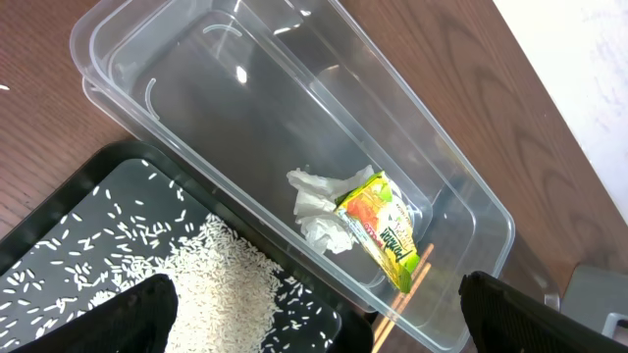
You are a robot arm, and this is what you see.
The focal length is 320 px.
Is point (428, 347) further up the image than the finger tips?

No.

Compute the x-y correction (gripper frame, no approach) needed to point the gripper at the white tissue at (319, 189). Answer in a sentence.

To center the white tissue at (319, 189) on the tool axis, the gripper moves 0.003m to the right and 0.060m down.

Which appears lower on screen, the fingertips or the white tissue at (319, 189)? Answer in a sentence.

The fingertips are lower in the picture.

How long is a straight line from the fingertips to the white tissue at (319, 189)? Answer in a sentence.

From the end effector fingertips to the white tissue at (319, 189) it is 0.183m.

